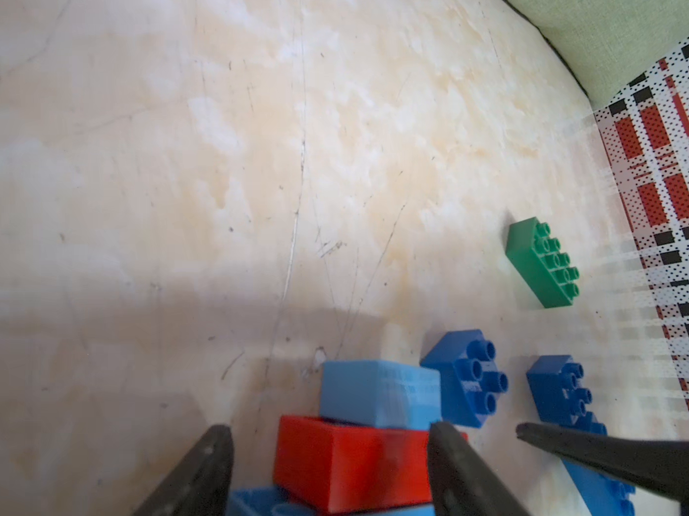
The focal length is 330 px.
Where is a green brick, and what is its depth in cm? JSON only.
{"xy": [535, 255], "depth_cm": 23.4}
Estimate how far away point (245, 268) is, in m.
0.121
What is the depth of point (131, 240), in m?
0.101
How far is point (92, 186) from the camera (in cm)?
9.8
